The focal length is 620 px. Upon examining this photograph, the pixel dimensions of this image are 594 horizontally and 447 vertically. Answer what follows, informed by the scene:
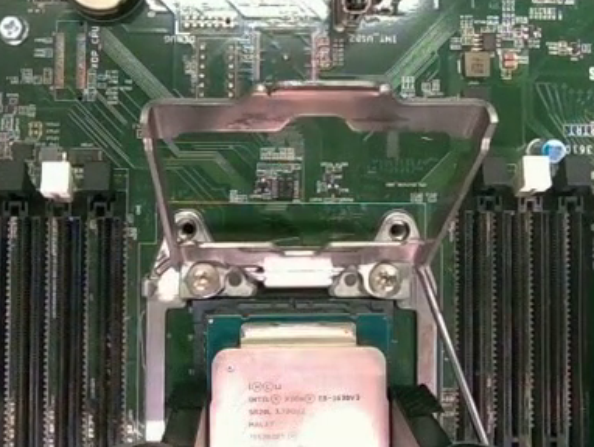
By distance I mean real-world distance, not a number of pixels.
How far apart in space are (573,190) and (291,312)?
0.077 m

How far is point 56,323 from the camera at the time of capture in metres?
0.159

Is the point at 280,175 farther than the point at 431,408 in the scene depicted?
Yes

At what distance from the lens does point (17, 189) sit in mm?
142

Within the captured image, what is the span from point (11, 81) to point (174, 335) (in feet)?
0.262

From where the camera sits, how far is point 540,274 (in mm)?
167

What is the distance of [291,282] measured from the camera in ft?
0.532

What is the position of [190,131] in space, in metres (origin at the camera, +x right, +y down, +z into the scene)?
(-0.028, -0.024, 0.159)

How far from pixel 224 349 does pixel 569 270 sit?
92 mm

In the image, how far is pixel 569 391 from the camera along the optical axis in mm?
169

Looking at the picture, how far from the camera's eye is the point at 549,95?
169mm

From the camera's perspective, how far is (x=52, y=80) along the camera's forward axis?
0.158m

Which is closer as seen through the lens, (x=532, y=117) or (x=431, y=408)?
(x=431, y=408)

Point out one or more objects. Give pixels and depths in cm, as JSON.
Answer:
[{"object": "dark square socket", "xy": [181, 338], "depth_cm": 16.2}, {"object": "small flat square cpu", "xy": [296, 430], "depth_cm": 14.9}]

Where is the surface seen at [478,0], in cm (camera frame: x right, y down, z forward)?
(5.0, -6.1, 16.6)

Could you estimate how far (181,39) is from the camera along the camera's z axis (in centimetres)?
16.0

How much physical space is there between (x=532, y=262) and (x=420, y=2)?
0.076 meters
